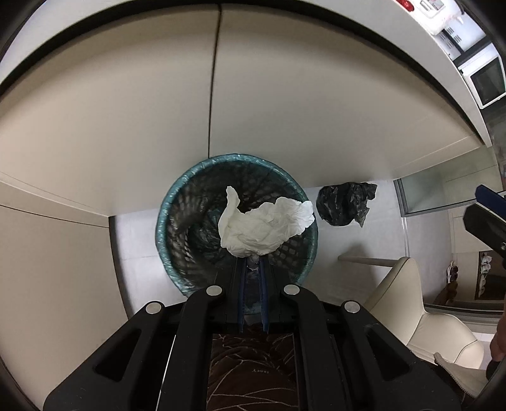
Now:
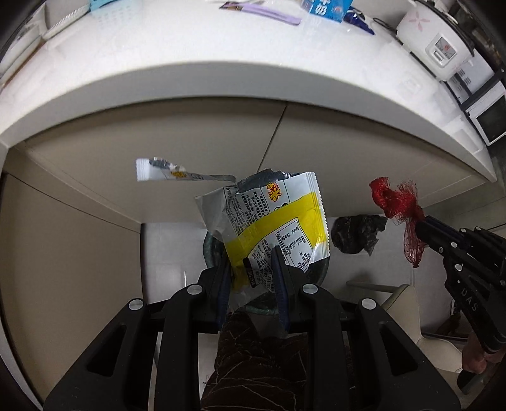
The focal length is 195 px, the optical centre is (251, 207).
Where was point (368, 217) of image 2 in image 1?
[356, 184]
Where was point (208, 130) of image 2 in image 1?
[121, 79]
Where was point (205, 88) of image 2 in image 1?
out of view
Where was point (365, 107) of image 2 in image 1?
[346, 4]
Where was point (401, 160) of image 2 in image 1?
[398, 109]
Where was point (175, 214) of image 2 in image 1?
[138, 201]
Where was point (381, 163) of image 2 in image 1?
[373, 112]
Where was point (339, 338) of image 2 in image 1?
on the gripper
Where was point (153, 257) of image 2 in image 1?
[128, 252]
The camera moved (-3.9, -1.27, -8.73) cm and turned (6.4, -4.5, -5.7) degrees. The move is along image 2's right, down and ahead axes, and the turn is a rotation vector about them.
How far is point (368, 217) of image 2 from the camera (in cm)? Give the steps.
Same point in image 1: (356, 184)
Lens distortion: too large to triangulate
Estimated depth ≈ 88.3 cm
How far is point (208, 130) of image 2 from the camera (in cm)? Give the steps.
Same point in image 1: (121, 79)
Lens distortion: too large to triangulate
Estimated depth ≈ 21.9 cm
